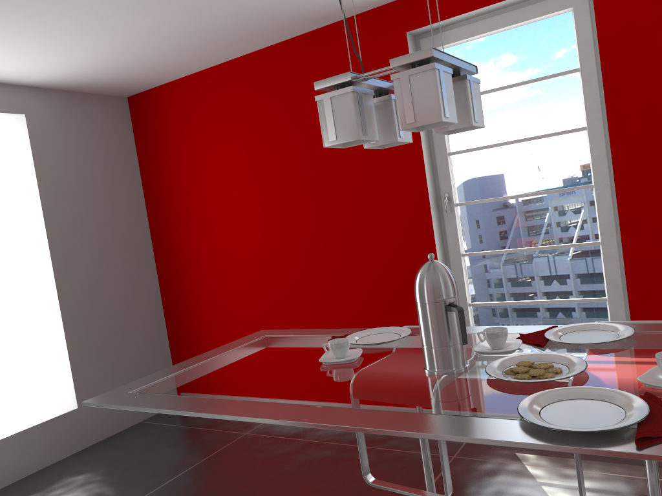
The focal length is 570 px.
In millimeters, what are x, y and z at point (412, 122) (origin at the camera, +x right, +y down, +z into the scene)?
(176, -270, 1233)

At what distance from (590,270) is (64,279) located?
11.4 feet

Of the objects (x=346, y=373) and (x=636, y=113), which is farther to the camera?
(x=636, y=113)

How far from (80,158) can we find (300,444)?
264cm

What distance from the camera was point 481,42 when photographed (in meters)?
3.28

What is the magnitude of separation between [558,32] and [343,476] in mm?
2648

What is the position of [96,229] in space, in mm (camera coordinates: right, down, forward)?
(-1787, -140, 4361)

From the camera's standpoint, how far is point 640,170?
2.84 m

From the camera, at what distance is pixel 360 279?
3768 mm

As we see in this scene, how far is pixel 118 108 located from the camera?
4635 mm

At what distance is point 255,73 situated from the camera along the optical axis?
157 inches

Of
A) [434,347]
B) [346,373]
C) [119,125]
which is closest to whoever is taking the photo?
[434,347]

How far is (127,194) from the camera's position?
15.2ft

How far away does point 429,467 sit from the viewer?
2.38 metres

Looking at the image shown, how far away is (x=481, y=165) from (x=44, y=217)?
298cm

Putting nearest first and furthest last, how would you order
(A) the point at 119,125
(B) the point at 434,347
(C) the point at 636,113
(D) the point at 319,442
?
(B) the point at 434,347
(C) the point at 636,113
(D) the point at 319,442
(A) the point at 119,125

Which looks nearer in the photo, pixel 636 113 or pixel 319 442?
pixel 636 113

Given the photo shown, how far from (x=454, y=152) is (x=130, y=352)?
292cm

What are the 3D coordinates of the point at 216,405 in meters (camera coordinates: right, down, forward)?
(-0.27, 0.38, 1.38)

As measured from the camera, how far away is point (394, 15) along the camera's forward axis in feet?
11.2

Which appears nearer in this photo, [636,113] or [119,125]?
[636,113]

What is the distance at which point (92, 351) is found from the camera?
4.24 metres

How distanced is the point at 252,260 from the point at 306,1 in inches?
72.9
